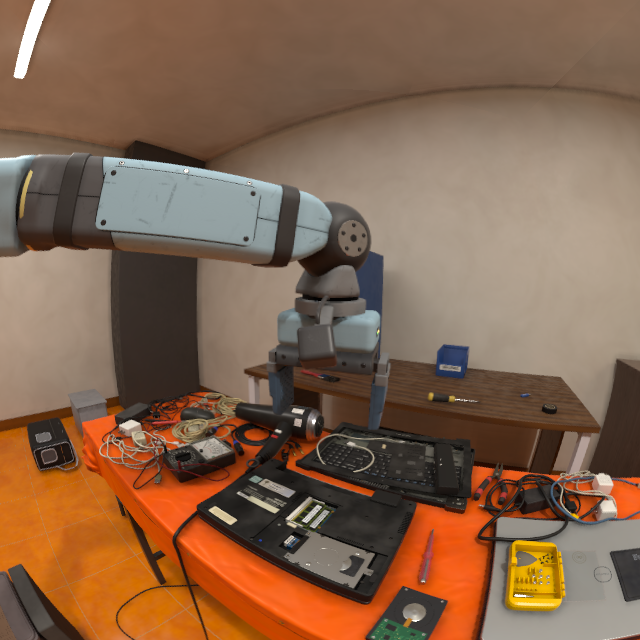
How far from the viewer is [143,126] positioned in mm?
1844

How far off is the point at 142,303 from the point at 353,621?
9.179 ft

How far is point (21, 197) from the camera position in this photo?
110mm

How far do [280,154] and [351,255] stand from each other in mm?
2443

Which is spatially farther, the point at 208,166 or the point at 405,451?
the point at 208,166

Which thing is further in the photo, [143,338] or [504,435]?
[143,338]

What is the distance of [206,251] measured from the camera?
0.646 feet

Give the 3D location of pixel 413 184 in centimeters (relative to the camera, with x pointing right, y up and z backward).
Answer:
(60.3, 87.3, -169.6)

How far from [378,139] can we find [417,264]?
3.117ft

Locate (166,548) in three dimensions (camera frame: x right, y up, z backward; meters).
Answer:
(-0.295, -0.440, -0.391)

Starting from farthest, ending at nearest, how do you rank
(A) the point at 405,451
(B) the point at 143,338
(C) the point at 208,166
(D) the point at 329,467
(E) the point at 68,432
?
(C) the point at 208,166
(B) the point at 143,338
(E) the point at 68,432
(A) the point at 405,451
(D) the point at 329,467

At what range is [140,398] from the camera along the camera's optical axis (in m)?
2.40

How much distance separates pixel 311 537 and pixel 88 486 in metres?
1.74

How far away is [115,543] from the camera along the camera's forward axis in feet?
2.79

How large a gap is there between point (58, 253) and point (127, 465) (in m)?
2.44

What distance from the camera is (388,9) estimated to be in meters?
0.84

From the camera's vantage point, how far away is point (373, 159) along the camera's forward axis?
1.82 metres

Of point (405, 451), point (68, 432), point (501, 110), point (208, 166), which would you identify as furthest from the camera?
point (208, 166)

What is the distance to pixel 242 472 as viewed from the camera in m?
0.57

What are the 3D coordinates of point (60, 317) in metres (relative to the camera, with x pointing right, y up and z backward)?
(-2.295, 0.022, -1.894)

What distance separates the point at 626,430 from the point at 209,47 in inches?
120.69

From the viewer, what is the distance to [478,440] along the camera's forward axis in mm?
1576

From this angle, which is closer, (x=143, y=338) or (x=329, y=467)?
(x=329, y=467)
